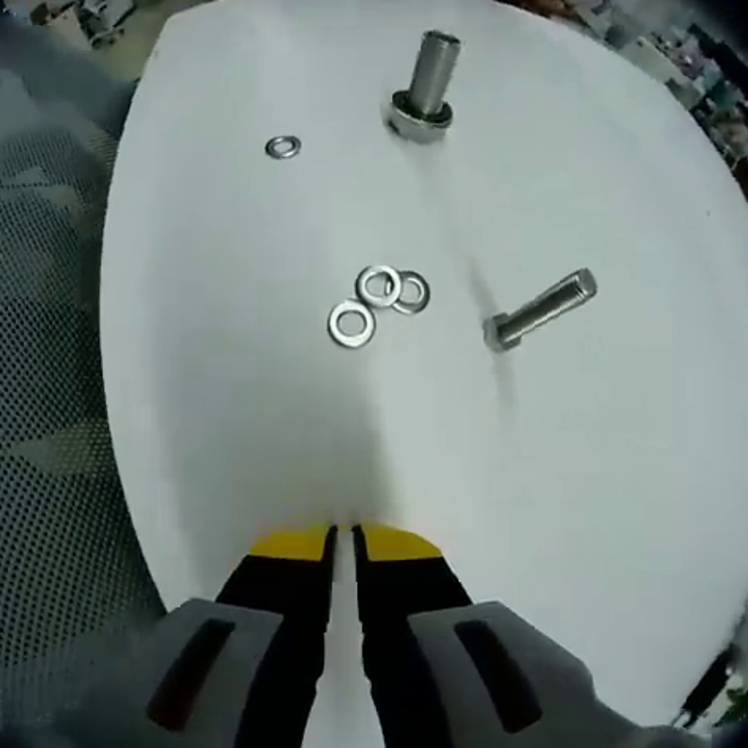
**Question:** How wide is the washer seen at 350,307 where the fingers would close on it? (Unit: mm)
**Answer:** 19

